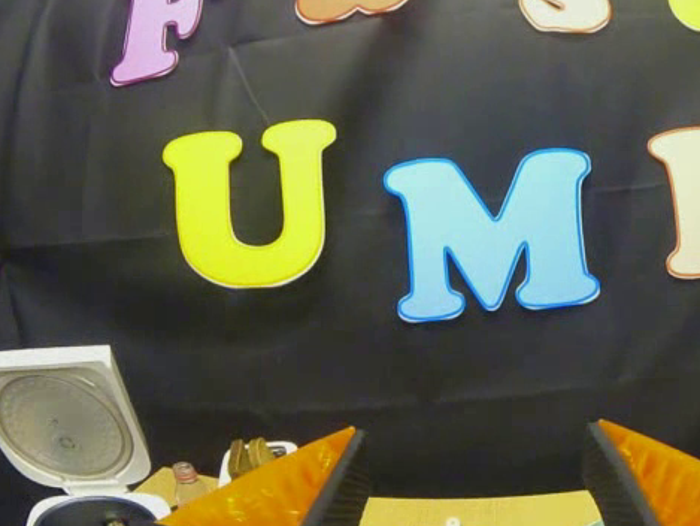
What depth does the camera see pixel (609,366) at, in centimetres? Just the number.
71.4
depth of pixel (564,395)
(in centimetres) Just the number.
73.6
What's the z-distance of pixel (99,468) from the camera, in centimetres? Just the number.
54.4
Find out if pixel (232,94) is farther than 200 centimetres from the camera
no
